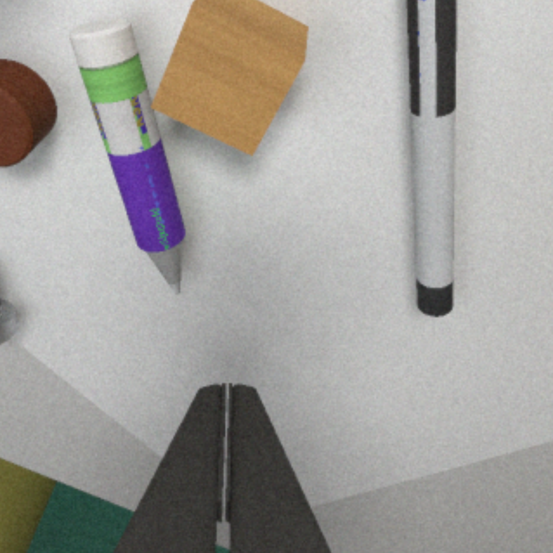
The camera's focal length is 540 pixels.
Which is the more distant of the cube at x=231, y=66 and the marker at x=132, y=139?

Farther: the marker

Calculate the distance from the marker at x=132, y=139 to the cube at x=231, y=66. A rough figure will do.

Best guess: 5 cm.

I want to know how far point x=463, y=373 is from point x=11, y=250. A rough figure will do.

About 19 cm apart.

Report the depth value at point x=264, y=288. A rough figure will do.

Maybe 22 cm.

For my depth test, please say which of point x=75, y=470 and point x=45, y=271 is the farther object.

Point x=75, y=470 is further.

Does point x=11, y=250 fall at a range of less than 40 cm from the camera?

yes

How far back from the lens is point x=361, y=456? A rough figure will do.

Approximately 28 cm.

Give me the range from the camera to point x=463, y=373. A rough figure will do.

It's about 24 cm away.

